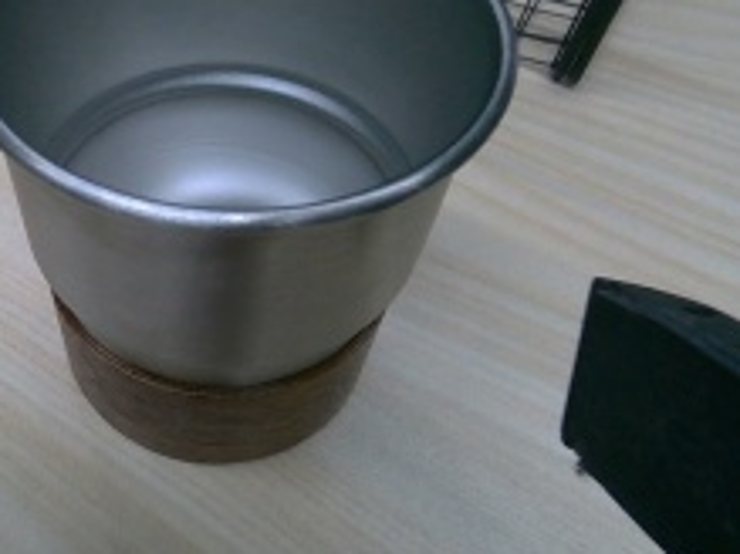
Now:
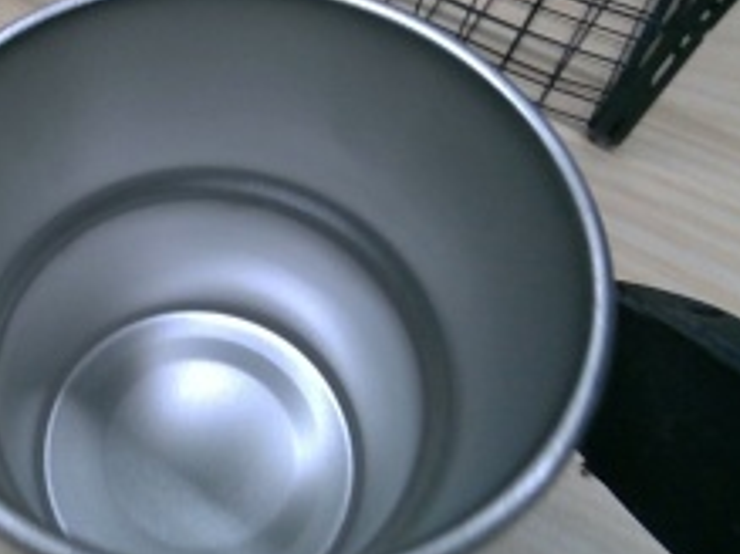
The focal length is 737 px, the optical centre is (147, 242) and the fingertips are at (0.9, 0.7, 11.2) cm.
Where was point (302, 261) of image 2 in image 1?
[297, 133]
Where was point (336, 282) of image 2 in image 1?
[326, 147]
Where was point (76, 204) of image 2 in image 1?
[110, 81]
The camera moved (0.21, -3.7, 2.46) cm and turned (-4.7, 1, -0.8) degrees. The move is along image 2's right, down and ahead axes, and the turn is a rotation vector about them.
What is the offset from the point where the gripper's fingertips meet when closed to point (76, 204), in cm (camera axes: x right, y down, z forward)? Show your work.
Same point in image 1: (110, 81)
Lens distortion: small
Corrected for the turn = (110, 81) rotated by (4.7, -1, 0.8) degrees = (99, 16)
Shift in y = 16 − 204 = -188 px
Pixels from centre = 16 − 242 = -226 px
Depth = (focal length × move down − pixels from centre × move ahead) ÷ shift = (737 × (-3.7) − (-226) × 2.46) ÷ (-188) = (-2726.9 − (-555.96)) ÷ (-188) = -2170.94 ÷ (-188) = 11.5 cm
Right of the camera = (x − centre x) × depth ÷ focal length = (76 − 147) × 11.5 ÷ 737 = -1.1 cm
Down from the camera = (y − centre y) × depth ÷ focal length = (204 − 242) × 11.5 ÷ 737 = -0.6 cm
Offset = (right, down, depth) − fingertips = (-1.1, -0.6, 11.5) − (0.9, 0.7, 11.2) = (-2.0, -1.3, 0.3) cm
Between the fingers? maybe
